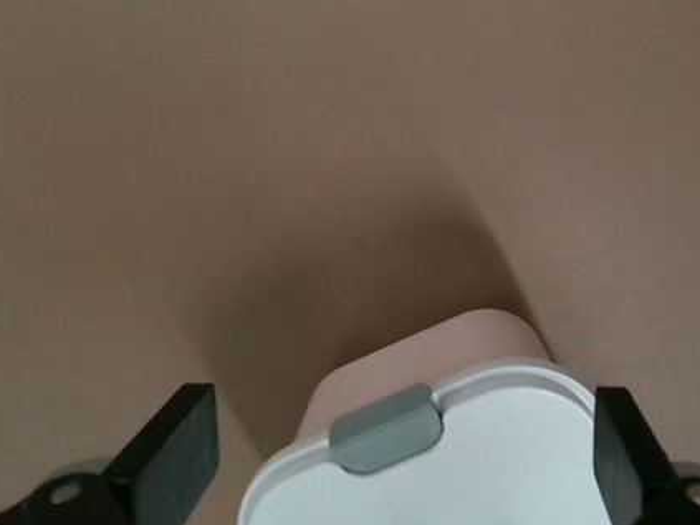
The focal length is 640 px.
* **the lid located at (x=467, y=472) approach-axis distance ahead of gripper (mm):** 200
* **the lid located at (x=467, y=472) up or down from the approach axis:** down
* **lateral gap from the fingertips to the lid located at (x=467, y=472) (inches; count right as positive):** +0.9
